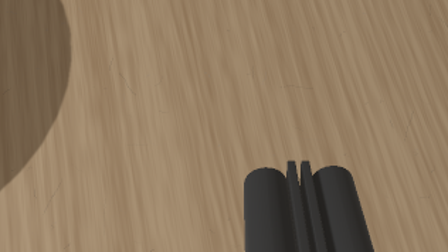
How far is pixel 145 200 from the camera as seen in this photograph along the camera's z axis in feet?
0.839

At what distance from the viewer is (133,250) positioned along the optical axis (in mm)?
248

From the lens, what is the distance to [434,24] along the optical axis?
290mm

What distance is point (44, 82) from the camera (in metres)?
0.274

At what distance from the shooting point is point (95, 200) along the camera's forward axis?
0.838ft

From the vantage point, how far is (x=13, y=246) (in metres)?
0.248

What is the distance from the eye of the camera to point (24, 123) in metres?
0.267
